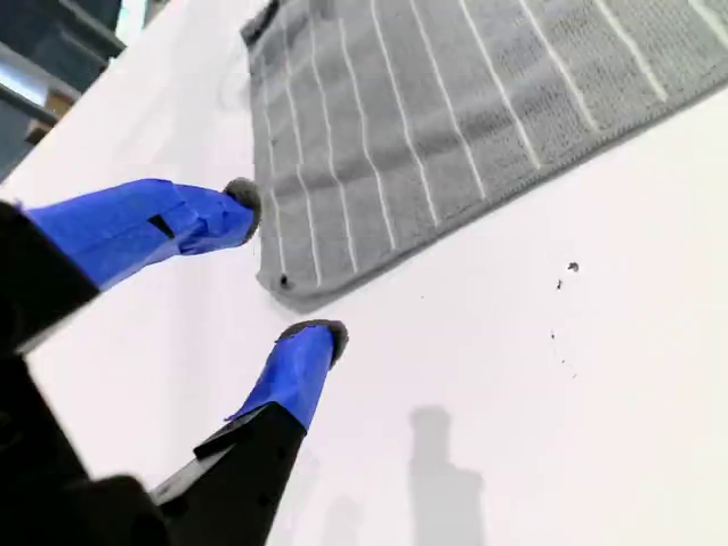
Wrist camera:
Depth-wise, point (349, 208) exceeds point (438, 408) by 7.1 cm.
Looking through the camera, point (541, 369) is about 17.9 cm away.
Relative to the camera, point (484, 193) sits at a depth of 21.9 cm.
Comparing point (365, 285) and point (713, 398), the smaller distance from the camera belongs to point (713, 398).
The range from the camera to point (627, 71) is 20.2 cm.
